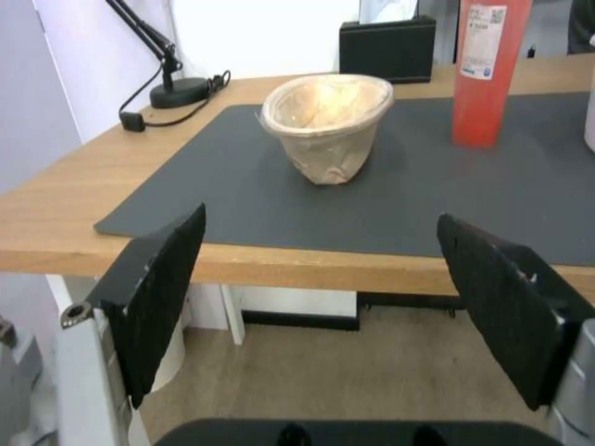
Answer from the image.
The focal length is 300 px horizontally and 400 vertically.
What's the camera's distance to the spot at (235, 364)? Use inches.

That's 44.0 inches.

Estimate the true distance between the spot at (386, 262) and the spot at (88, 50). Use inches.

Around 40.3 inches.

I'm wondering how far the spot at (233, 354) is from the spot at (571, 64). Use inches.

Best guess: 45.6 inches.

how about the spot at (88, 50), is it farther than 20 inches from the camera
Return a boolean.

true

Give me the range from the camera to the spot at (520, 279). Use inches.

I'd say 3.2 inches.

